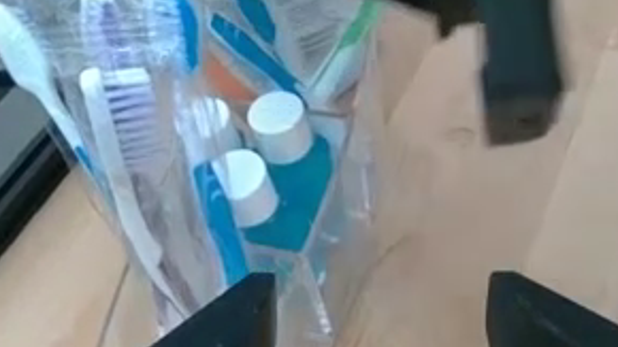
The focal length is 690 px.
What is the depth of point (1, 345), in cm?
33.6
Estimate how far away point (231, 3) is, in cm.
28.7
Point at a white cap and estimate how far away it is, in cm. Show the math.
Pixel: (278, 118)
Edge pixels: (270, 95), (292, 161)
Size in pixels = √((292 − 270)² + (161 − 95)²) = 70 px
Actual size ≈ 2.7 cm
Distance = focal length × actual size / size in pixels = 690 × 2.7 / 70 = 26.6 cm
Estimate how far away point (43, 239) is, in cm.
37.0
